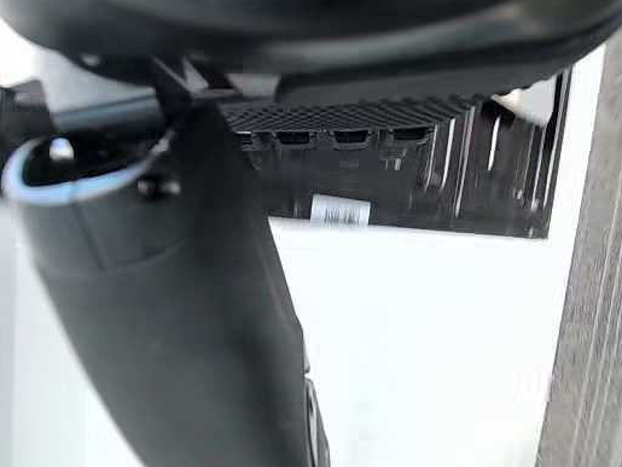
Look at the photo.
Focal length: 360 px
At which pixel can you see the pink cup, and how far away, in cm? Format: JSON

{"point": null, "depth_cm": null}

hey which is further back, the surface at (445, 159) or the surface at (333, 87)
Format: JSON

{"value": "surface at (445, 159)"}

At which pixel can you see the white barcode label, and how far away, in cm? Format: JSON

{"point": [343, 211], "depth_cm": 27.3}

